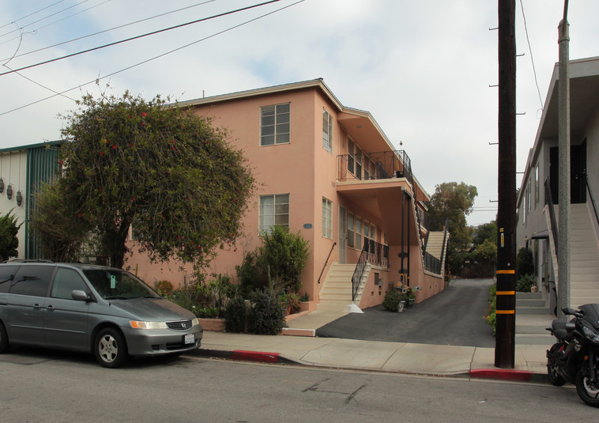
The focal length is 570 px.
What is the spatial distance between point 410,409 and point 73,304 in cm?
586

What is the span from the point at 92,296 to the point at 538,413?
269 inches

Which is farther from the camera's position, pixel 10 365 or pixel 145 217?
pixel 145 217

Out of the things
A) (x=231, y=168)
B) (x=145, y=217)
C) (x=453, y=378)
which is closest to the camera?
(x=453, y=378)

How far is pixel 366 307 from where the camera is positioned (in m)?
19.0

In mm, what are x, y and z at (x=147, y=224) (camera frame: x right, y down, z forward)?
(-3057, 269, 11374)

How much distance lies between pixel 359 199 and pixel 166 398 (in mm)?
15854

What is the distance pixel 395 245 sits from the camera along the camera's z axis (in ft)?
84.9

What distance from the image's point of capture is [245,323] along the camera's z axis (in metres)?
13.3

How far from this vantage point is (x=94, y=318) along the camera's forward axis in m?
9.33

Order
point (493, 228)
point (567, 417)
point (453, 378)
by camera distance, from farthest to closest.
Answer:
point (493, 228) → point (453, 378) → point (567, 417)

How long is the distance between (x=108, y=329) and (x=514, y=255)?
6657 mm

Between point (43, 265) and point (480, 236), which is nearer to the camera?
point (43, 265)

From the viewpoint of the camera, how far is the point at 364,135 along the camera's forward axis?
897 inches

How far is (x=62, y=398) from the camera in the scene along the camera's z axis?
6970mm

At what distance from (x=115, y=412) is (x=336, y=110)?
15.4 meters

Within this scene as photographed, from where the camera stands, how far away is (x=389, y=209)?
72.3ft

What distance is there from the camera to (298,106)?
18.4 metres

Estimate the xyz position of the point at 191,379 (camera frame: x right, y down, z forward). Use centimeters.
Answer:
(-160, 249, 850)

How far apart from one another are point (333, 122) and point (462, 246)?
121 feet

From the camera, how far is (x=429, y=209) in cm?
5098

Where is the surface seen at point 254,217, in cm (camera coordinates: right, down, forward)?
(-150, 18, 1885)

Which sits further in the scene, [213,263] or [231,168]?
[213,263]
